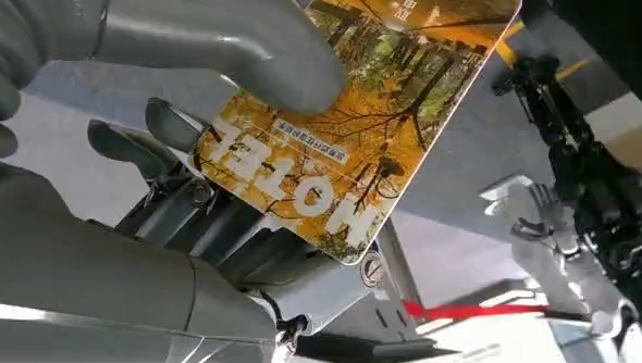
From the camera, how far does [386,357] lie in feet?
3.37

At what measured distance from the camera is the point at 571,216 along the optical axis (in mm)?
1533

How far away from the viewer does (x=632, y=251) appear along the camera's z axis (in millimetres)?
1437

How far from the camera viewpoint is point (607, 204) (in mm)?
1559

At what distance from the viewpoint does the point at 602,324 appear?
130.4 cm

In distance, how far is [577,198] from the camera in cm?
159.5

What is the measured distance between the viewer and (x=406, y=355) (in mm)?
1050
